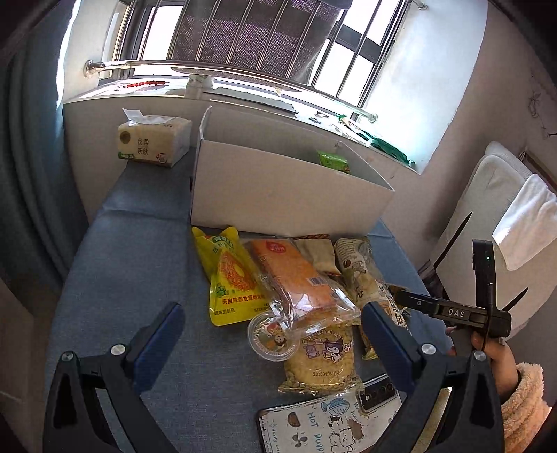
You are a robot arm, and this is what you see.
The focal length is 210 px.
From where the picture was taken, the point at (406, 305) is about 21.6 centimeters away.
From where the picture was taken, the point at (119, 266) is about 19.1 centimeters away.
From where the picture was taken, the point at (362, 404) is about 15.5 centimeters away.
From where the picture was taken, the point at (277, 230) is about 31.0 centimeters away.
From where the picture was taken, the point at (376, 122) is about 86.2 centimeters away.
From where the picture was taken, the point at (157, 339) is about 7.4 centimeters away.
